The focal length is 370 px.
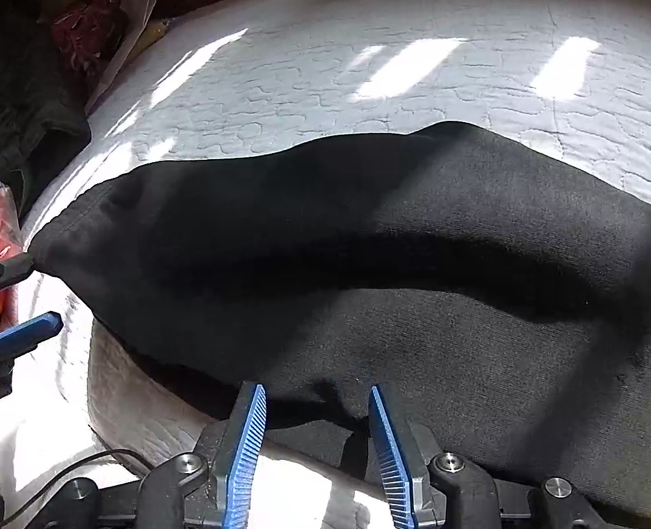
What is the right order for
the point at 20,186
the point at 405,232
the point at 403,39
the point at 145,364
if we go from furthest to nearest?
the point at 20,186
the point at 403,39
the point at 145,364
the point at 405,232

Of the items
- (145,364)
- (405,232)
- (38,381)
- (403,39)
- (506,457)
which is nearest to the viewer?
(506,457)

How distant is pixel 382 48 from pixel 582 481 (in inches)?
10.87

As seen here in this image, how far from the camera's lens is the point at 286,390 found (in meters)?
0.139

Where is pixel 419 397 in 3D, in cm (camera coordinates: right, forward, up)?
(3.3, 12.1, -4.6)

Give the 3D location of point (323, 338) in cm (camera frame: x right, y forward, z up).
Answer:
(-0.1, 14.2, -2.8)

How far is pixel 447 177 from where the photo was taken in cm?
13.5

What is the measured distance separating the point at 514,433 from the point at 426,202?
0.087 metres

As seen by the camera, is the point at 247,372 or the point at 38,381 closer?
the point at 247,372

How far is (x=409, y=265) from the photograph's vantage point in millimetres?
137

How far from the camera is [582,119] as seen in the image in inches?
5.81

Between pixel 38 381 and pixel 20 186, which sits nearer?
pixel 38 381

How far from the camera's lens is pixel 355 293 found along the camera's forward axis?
0.474ft

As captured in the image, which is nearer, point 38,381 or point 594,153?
point 594,153

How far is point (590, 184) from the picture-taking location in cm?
12.0

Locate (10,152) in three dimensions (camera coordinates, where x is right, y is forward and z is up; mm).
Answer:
(-428, 360, 166)

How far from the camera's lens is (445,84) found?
7.65 inches

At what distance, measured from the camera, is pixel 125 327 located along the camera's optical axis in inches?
7.10

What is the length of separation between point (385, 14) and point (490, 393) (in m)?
0.299

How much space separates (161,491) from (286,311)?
98 mm

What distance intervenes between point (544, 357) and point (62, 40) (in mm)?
967

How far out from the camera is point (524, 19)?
0.203m

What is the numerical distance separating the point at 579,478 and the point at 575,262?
0.238 feet
